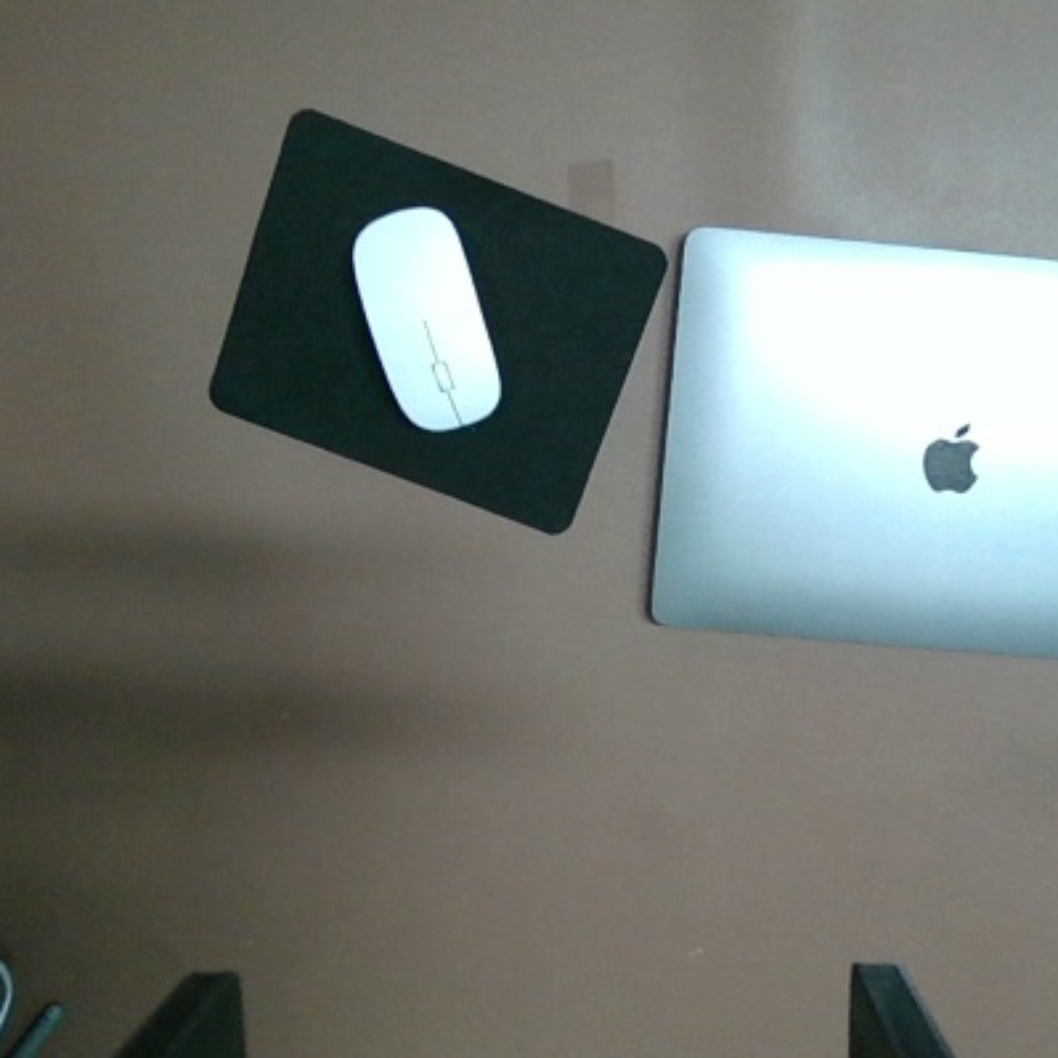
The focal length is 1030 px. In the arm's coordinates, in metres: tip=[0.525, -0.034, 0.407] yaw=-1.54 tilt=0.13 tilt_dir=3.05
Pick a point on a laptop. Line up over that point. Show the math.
Laptop: pixel (932, 446)
Spot straight below the gripper: (611, 552)
Gap right in the image ≈ 0.172 m
Gap up in the image ≈ 0.055 m
Image right, in the arm's axes = (cos(yaw), sin(yaw)) = (cos(-1.54), sin(-1.54)) = (0.031, -1.000)
Image up, in the arm's axes = (-sin(yaw), cos(yaw)) = (1.000, 0.031)
Move = gap right * image right + gap up * image up = 0.172 * (0.031, -1.000) + 0.055 * (1.000, 0.031) = (0.060, -0.170) m
Goal = tip + move = (0.525, -0.034) + (0.060, -0.170) = (0.585, -0.204) m
Distance to move = sqrt(0.060^2 + (-0.170)^2) = 0.180 m
Already lined up (within 0.02 m)? 0.180 >= 0.02, so no
